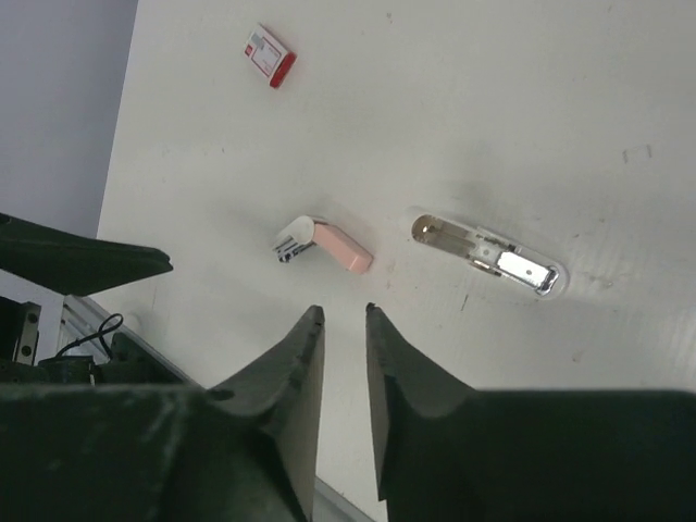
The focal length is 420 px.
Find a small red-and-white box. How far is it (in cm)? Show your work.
Pixel: (272, 59)
Opposite edges: (256, 69), (279, 43)
Apparent span = sqrt((279 - 256)^2 + (69 - 43)^2) = 35 px
True span: about 3.6 cm
Distance = focal length * true span / apparent span = 420 * 3.6 / 35 = 43.2 cm
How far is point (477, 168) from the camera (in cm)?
30.7
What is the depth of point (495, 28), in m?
0.303
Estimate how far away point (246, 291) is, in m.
0.453
